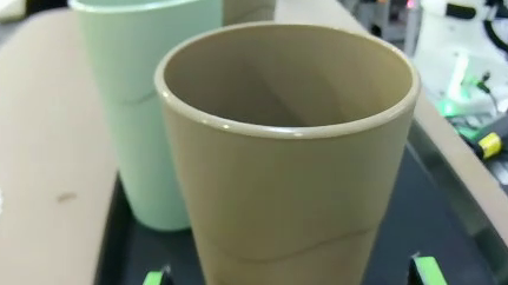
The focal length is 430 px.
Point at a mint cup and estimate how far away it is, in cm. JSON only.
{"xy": [136, 15], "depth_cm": 19.6}
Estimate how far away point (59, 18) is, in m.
0.742
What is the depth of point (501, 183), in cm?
54.0
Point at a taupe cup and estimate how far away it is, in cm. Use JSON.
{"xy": [277, 95], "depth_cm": 18.1}
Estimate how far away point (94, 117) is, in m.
0.425
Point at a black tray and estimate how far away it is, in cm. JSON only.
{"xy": [440, 224], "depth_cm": 28.5}
